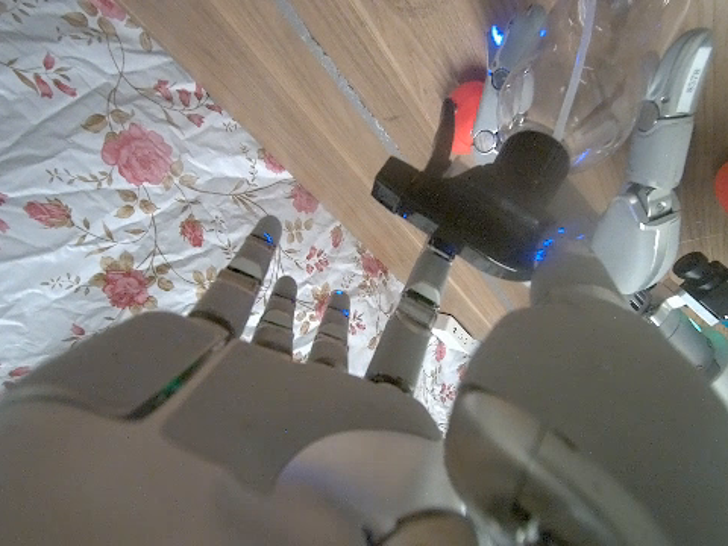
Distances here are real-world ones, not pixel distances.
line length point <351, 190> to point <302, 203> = 0.12 metres
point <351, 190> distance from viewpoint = 0.59 metres
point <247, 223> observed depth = 0.58 metres
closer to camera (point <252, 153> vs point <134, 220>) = Point <134, 220>
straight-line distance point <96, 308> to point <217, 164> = 0.26 metres
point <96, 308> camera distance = 0.46 metres
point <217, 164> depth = 0.56 metres
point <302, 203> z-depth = 0.65 metres
